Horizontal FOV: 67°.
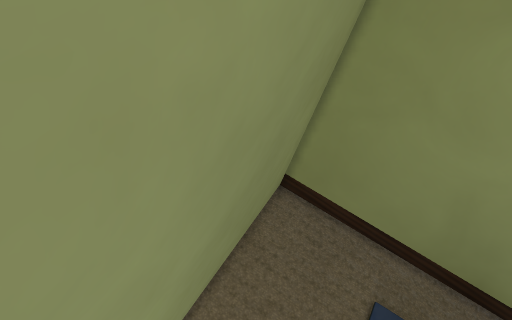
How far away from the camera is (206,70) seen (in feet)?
1.298

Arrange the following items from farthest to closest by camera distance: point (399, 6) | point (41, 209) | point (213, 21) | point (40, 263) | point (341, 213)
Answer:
1. point (341, 213)
2. point (399, 6)
3. point (213, 21)
4. point (40, 263)
5. point (41, 209)

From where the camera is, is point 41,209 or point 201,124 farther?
point 201,124

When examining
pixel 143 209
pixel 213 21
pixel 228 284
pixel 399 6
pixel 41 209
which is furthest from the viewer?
pixel 228 284

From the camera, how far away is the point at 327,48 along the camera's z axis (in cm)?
95.4

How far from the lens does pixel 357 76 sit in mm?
1234

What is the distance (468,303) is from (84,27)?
1.737 metres

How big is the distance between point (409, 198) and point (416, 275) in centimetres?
37.0

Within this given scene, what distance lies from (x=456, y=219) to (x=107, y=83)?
1.387 meters

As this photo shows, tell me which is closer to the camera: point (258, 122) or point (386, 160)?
point (258, 122)

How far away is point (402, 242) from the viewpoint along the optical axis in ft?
5.071

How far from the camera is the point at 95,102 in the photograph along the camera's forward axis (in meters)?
0.264

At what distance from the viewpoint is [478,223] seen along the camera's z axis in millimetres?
1326

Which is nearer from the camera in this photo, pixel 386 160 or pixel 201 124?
pixel 201 124

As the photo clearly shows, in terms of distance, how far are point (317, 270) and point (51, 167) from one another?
4.347ft

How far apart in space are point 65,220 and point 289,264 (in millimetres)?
1223

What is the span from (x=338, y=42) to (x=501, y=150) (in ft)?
1.936

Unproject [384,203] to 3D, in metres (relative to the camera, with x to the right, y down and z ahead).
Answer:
(0.492, 0.166, 1.477)

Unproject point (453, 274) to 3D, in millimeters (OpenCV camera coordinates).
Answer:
(774, 449, 1511)

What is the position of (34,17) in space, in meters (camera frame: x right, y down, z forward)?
(-0.108, -0.069, 0.188)

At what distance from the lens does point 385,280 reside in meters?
1.507

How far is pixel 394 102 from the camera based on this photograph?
1224 millimetres

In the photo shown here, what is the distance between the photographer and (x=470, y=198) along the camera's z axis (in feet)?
4.222
